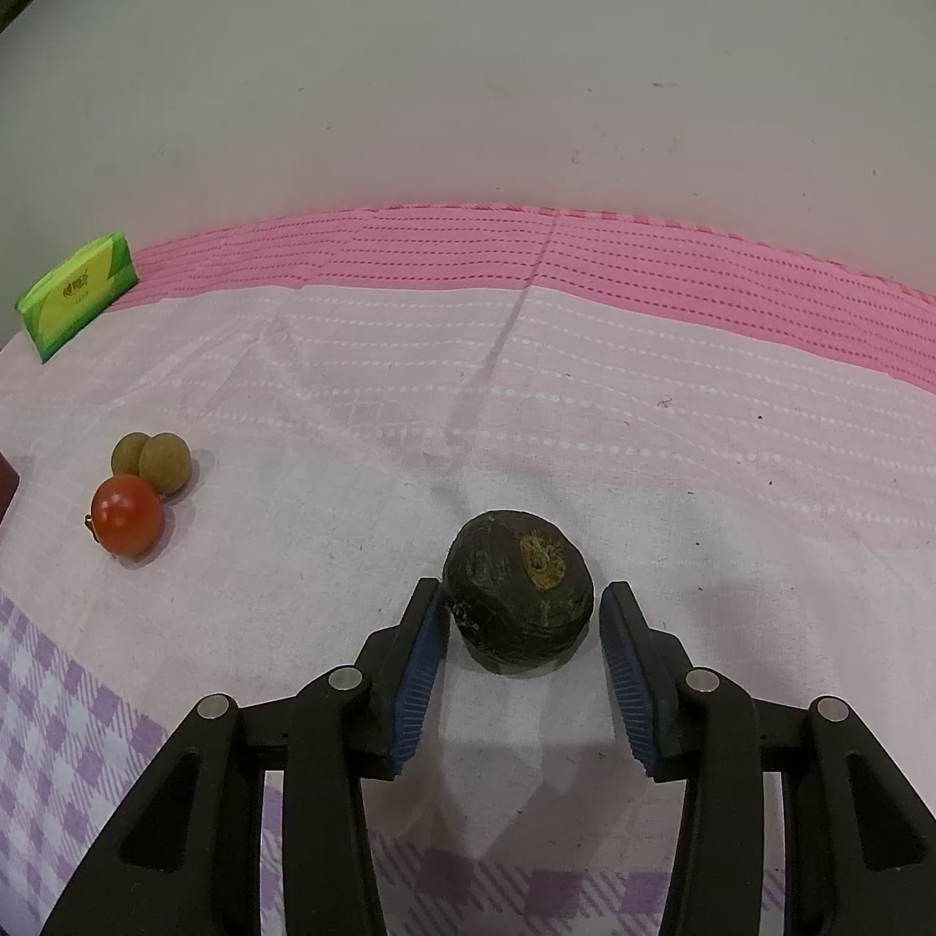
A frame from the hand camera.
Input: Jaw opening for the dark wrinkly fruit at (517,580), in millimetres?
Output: 35 millimetres
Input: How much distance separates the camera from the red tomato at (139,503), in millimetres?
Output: 120 millimetres
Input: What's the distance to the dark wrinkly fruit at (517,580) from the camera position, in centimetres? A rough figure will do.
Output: 10 centimetres
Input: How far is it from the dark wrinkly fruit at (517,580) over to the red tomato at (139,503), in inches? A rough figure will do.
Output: 5 inches
